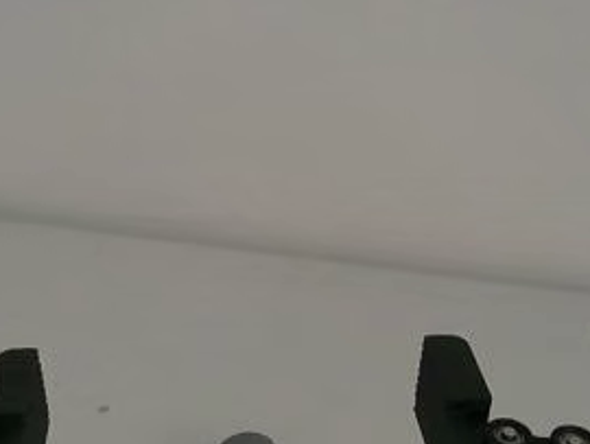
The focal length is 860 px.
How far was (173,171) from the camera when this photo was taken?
0.478 meters

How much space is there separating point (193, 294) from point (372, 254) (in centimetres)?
11.0

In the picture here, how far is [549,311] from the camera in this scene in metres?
0.468

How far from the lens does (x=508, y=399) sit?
39.8cm

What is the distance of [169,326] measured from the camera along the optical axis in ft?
1.372

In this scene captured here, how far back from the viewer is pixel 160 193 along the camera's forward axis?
1.591 ft

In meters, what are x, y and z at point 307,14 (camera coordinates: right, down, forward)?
(0.005, -0.100, 0.428)

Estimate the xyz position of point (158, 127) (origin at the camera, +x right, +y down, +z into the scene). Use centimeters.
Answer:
(-7.5, -5.1, 46.5)

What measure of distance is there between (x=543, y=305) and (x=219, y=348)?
7.14 inches

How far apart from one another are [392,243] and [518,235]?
67mm

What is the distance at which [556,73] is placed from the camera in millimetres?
435

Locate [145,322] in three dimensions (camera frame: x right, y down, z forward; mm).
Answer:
(-75, 50, 420)

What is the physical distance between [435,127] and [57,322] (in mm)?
215

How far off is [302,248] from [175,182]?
8.1 cm

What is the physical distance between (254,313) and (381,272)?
0.279ft

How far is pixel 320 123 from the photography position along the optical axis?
1.498ft

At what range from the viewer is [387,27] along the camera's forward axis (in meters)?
0.429

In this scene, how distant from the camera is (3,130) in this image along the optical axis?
473 mm
